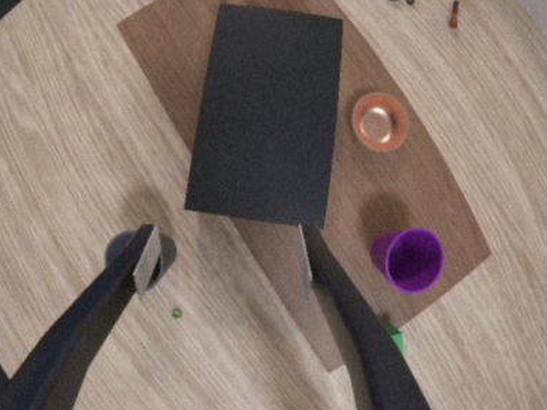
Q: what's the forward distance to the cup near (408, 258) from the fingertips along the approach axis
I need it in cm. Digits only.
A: 22.5
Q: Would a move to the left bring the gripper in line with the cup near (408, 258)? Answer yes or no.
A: no
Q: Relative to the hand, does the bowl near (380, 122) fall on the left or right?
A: right
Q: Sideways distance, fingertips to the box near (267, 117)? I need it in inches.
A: 1.0 to the right
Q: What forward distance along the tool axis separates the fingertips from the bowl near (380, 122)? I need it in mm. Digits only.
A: 325
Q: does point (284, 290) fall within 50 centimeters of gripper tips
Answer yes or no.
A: yes
